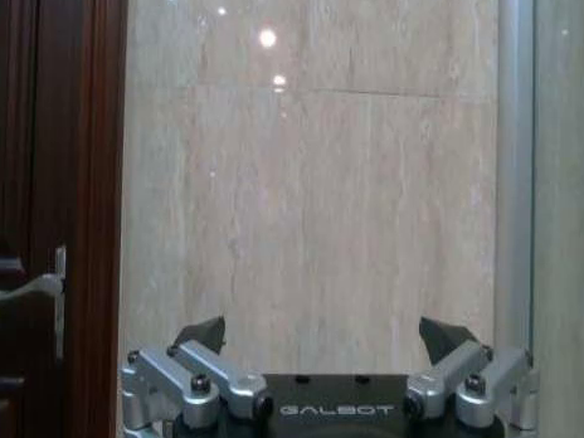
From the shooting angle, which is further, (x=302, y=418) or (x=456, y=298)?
(x=456, y=298)

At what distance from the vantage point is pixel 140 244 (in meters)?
0.543

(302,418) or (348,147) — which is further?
(348,147)

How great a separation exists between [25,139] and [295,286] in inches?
17.99

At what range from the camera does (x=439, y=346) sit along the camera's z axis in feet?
0.567

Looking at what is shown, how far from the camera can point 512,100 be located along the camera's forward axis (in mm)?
508

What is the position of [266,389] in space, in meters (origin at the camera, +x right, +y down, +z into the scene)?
(-0.008, 0.040, 0.130)

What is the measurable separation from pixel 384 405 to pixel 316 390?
0.88 inches

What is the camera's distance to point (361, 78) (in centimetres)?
53.4

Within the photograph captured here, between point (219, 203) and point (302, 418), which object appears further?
point (219, 203)

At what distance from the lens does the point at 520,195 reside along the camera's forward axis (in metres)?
0.497

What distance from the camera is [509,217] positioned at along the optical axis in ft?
1.673

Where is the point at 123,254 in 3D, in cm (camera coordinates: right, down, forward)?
(-22.1, 3.5, 54.4)

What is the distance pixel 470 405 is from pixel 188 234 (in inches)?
18.06

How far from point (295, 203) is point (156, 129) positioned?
19.7 cm

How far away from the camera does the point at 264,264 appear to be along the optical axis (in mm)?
541

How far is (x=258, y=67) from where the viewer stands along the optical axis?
536 mm

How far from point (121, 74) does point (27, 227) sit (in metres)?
0.267

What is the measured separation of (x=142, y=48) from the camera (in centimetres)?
53.7

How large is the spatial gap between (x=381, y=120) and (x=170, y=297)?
0.330 m

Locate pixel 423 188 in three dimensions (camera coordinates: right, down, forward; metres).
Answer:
(0.175, -0.031, 0.535)
